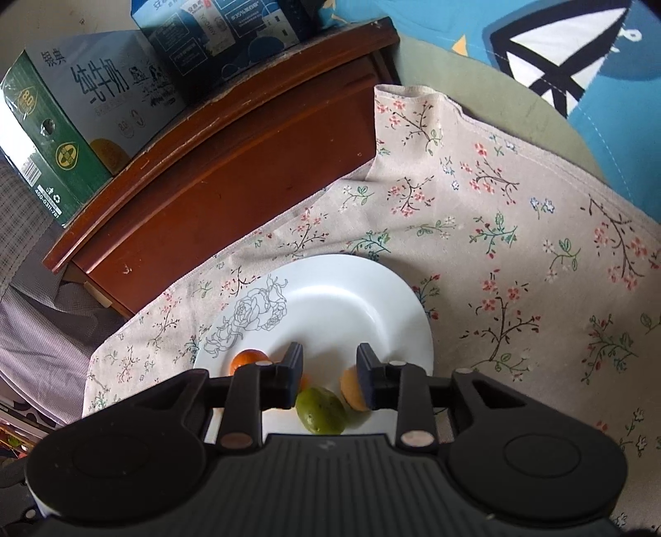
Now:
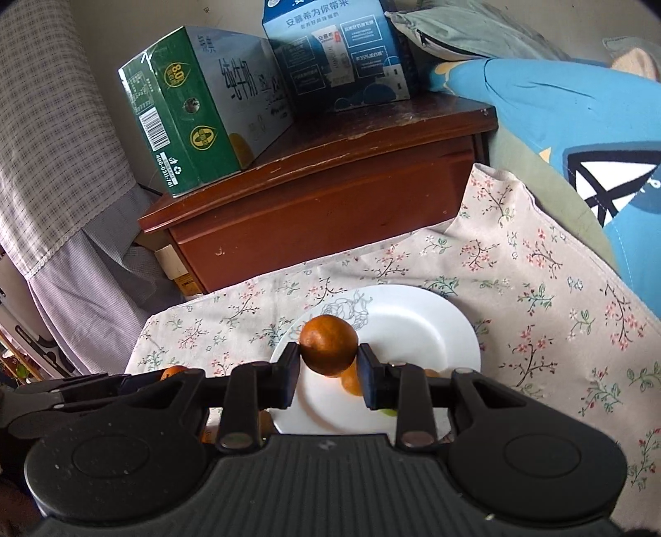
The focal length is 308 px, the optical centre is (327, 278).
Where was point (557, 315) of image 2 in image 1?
[528, 251]
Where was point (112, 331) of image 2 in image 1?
[70, 377]
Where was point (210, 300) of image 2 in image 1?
[136, 323]
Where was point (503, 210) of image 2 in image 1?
[428, 134]
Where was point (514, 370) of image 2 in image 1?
[482, 338]
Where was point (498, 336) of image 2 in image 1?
[453, 295]
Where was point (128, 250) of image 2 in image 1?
[58, 291]
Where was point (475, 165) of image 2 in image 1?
[377, 88]
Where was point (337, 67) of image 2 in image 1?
[214, 33]
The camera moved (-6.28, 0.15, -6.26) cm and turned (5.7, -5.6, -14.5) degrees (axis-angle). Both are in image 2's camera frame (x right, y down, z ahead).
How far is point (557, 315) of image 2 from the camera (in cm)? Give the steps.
Match in image 1: (528, 251)
Lens distortion: too large to triangulate
Estimated depth ~ 24.0 cm
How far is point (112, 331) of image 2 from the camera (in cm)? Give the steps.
Match in image 1: (70, 377)
Lens distortion: too large to triangulate
Estimated depth ~ 55.8 cm
